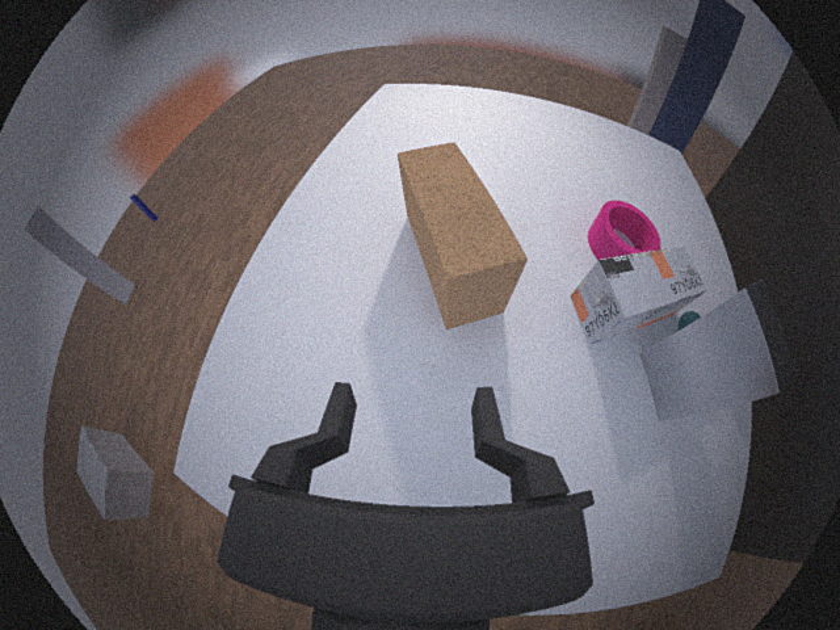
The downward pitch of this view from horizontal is 66°.
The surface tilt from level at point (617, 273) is 0°.
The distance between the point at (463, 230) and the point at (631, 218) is 11.4 inches.
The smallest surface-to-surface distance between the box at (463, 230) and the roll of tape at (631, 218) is 6.3 inches.
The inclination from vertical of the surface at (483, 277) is 1°.
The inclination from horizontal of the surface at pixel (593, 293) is 90°.
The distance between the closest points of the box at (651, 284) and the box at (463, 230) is 3.5 inches.
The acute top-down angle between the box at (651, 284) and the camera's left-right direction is 11°.
